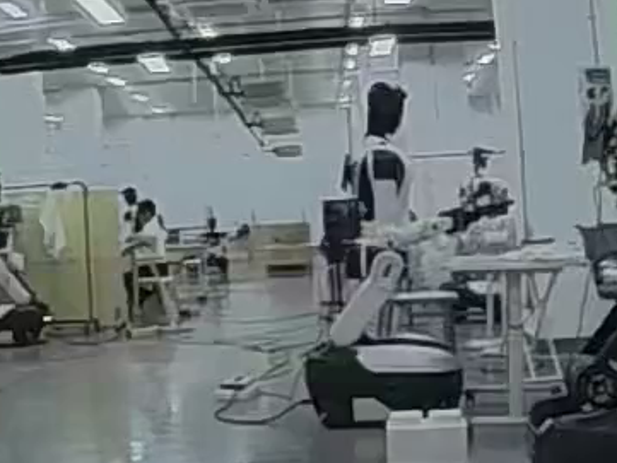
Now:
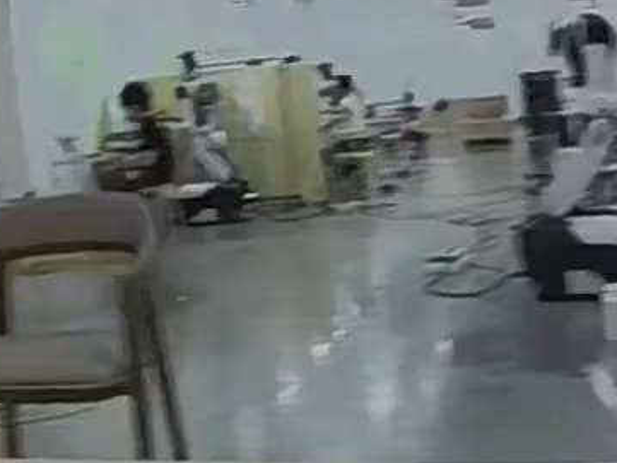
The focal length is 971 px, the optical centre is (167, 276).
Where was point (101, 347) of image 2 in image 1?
out of view
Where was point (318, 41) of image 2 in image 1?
[123, 166]
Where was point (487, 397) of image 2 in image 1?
out of view
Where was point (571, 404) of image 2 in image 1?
out of view
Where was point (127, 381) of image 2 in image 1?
out of view
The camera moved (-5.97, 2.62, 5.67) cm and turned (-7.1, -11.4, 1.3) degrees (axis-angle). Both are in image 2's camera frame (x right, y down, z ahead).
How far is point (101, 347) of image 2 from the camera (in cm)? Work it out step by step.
Same point in image 1: out of view, so can't triangulate
Depth: about 202.4 cm
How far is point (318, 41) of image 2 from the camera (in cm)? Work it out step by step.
Same point in image 1: (123, 166)
Lens distortion: small
Without the rotation = (123, 166) rotated by (7.1, 11.4, -1.3) degrees = (315, 38)
Disparity in x = 315 - 318 = -3 px, too small to triangulate
Depth: about 804.8 cm
